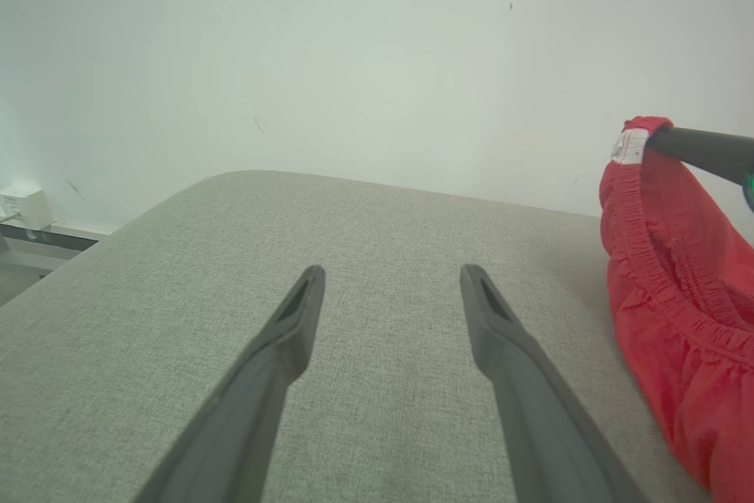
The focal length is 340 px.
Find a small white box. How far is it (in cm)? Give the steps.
Location: (22, 200)
Opposite edges: (15, 185), (36, 229)
Apparent size = sqrt((36 - 15)**2 + (229 - 185)**2) = 49 px
Actual size ~ 11.0 cm
Depth = focal length * actual size / apparent size = 340 * 11.0 / 49 = 76.3 cm
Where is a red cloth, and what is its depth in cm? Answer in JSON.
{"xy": [725, 334], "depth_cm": 17.8}
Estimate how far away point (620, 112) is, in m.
0.543
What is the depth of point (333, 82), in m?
0.573
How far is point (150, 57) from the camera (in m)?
0.584
